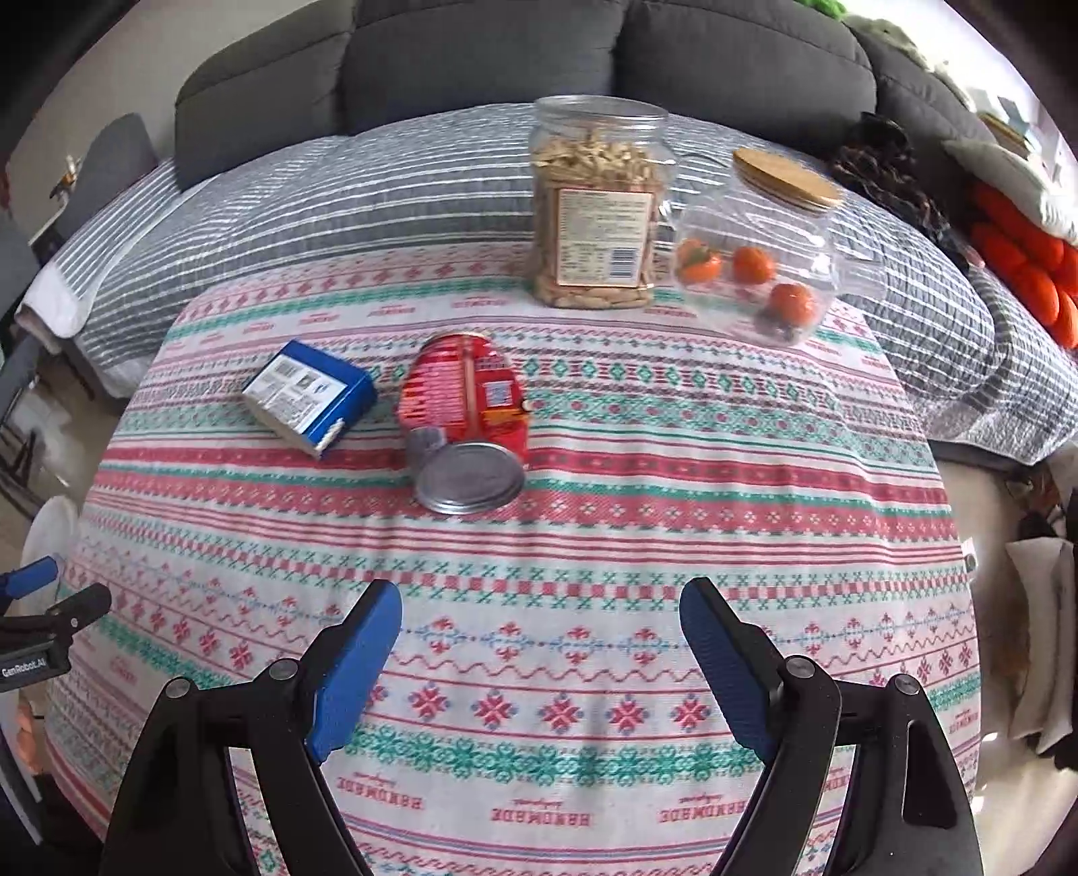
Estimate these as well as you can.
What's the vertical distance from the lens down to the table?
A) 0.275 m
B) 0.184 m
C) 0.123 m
B) 0.184 m
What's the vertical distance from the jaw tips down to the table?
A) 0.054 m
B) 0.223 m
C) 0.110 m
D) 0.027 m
A) 0.054 m
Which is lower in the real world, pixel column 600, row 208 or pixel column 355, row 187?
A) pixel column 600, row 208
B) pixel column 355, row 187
B) pixel column 355, row 187
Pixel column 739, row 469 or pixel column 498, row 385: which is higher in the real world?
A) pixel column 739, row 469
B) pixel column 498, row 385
B) pixel column 498, row 385
